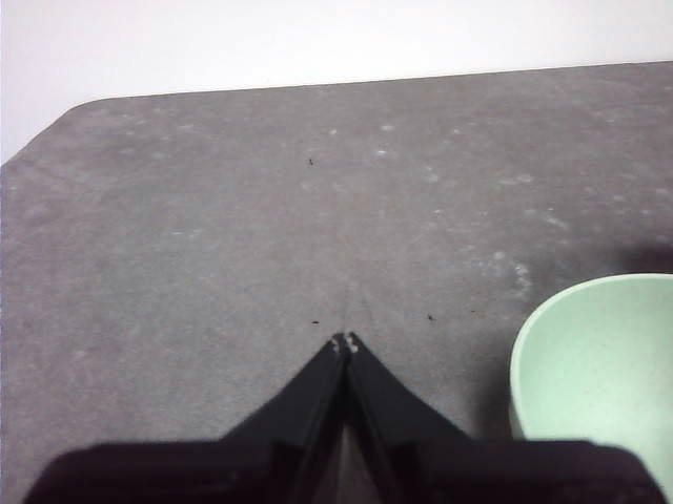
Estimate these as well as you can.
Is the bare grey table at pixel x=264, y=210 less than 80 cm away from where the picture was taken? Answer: yes
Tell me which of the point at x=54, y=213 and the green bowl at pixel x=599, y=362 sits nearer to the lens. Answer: The green bowl at pixel x=599, y=362 sits closer.
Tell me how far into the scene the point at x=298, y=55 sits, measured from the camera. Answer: Maybe 71.7 cm.
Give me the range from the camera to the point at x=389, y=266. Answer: Estimated at 35.7 cm.
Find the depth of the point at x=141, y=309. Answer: Maybe 33.1 cm.
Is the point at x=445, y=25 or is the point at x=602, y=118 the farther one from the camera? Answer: The point at x=445, y=25, I'd say.
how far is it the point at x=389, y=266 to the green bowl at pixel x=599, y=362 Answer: ~16.4 cm
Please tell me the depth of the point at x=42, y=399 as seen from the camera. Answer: Looks like 27.2 cm.
